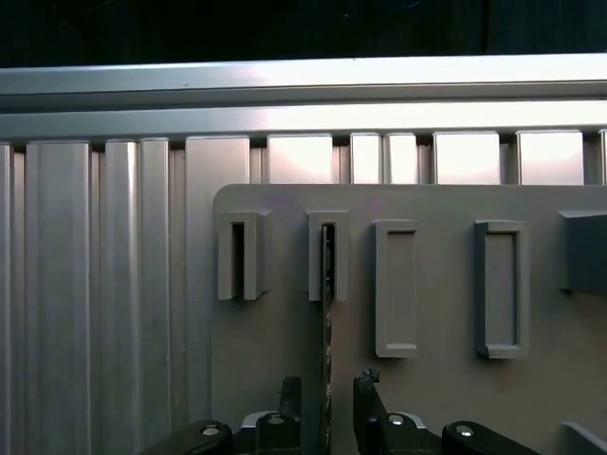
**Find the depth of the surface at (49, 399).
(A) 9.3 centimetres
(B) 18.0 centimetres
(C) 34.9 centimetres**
B

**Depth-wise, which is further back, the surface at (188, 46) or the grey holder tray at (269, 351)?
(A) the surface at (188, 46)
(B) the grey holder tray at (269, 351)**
A

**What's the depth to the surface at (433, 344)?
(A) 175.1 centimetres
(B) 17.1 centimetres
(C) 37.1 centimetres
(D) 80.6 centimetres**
B

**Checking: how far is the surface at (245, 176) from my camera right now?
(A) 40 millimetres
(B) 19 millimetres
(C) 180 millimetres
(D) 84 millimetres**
C

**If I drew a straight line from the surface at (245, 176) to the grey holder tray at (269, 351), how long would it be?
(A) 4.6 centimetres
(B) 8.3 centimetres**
B

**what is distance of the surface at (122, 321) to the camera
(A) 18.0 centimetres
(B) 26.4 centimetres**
A

